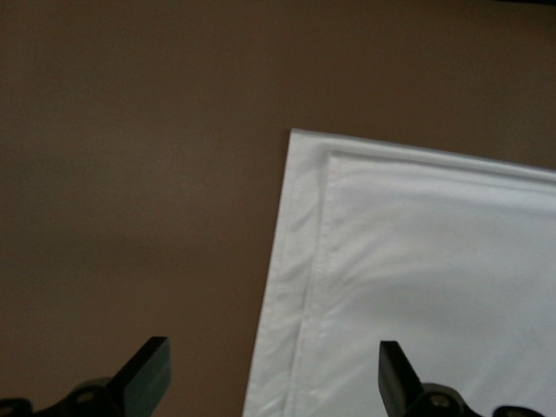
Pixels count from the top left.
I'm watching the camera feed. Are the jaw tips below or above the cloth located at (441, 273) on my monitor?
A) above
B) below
B

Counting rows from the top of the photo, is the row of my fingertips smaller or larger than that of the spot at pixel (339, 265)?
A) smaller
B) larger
B

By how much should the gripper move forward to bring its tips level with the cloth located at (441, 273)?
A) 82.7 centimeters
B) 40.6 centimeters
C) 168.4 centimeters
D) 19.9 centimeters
D

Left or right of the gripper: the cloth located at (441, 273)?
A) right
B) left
A

